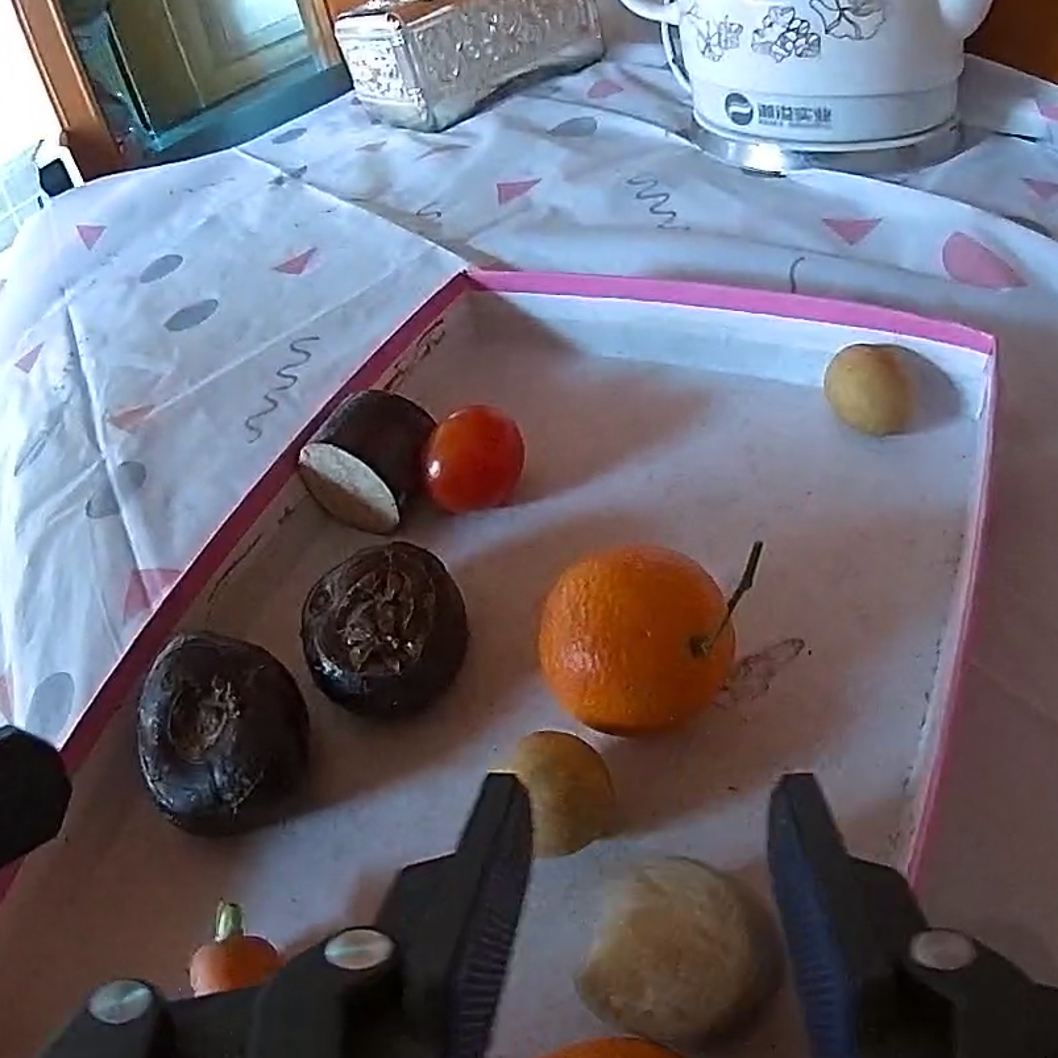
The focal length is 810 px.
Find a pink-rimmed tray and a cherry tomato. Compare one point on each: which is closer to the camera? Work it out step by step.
Pink-rimmed tray: pixel (676, 418), depth ≈ 24.2 cm
Cherry tomato: pixel (478, 448), depth ≈ 21.3 cm
Depths: 21.3 < 24.2
Closer: cherry tomato
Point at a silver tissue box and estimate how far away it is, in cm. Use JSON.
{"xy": [456, 32], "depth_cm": 44.1}
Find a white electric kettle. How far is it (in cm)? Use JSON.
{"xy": [822, 8], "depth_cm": 28.8}
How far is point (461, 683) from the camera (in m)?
0.19
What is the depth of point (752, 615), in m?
0.19
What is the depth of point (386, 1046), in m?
0.07
